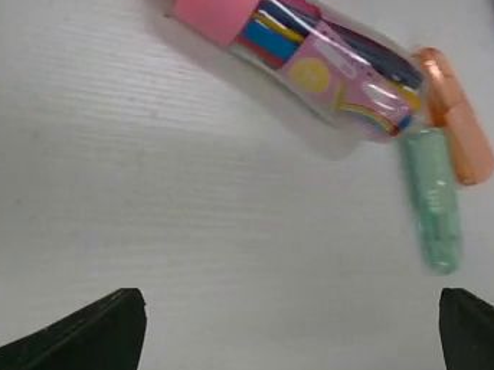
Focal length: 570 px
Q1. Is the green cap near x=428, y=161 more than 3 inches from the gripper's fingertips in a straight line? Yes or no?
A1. Yes.

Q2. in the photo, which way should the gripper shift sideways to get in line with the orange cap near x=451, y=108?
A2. Right.

